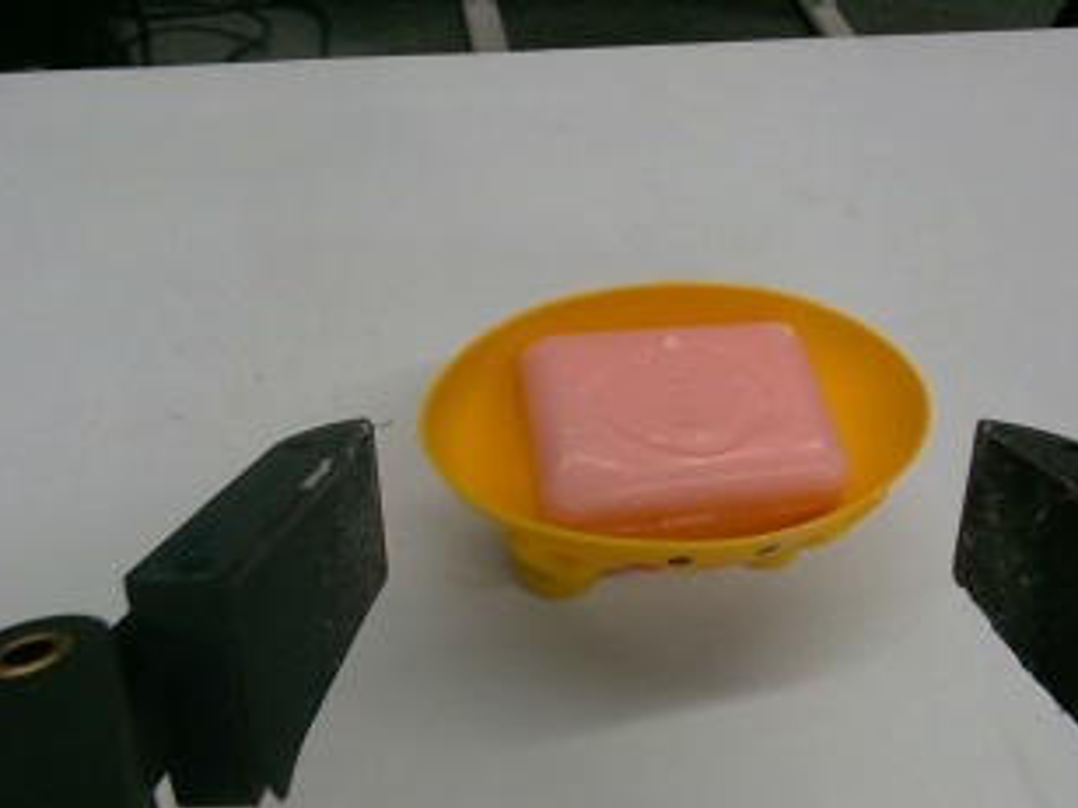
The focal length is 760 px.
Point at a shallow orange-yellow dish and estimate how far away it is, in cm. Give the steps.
Location: (477, 445)
Edge pixels: (436, 463), (925, 395)
Apparent size = sqrt((925 - 436)^2 + (463 - 395)^2) = 494 px
Physical size: about 12.5 cm
Distance = focal length * physical size / apparent size = 760 * 12.5 / 494 = 19.2 cm
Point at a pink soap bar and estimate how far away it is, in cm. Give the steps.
Location: (687, 449)
Edge pixels: (534, 443), (834, 423)
Apparent size = sqrt((834 - 534)^2 + (443 - 423)^2) = 301 px
Physical size: about 7.4 cm
Distance = focal length * physical size / apparent size = 760 * 7.4 / 301 = 18.7 cm
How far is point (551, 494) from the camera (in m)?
0.173
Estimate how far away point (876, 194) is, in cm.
32.5
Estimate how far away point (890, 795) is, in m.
0.194
